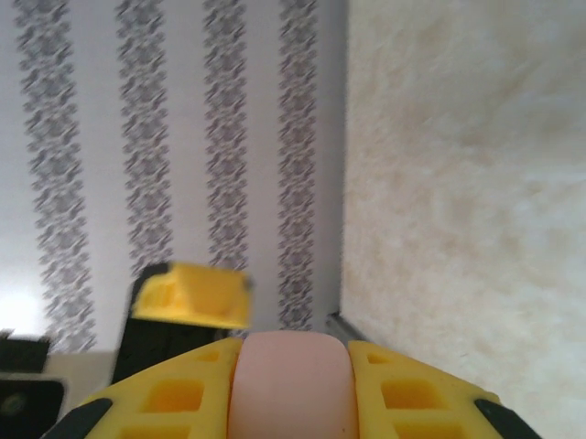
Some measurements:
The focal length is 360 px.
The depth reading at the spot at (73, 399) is 0.168 metres.
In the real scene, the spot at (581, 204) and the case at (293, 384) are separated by 0.301 metres, point to point.
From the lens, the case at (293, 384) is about 0.066 metres away.
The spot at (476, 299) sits 0.370 metres from the camera.
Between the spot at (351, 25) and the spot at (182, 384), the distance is 0.658 metres.
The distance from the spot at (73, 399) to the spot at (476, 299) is 0.356 metres.
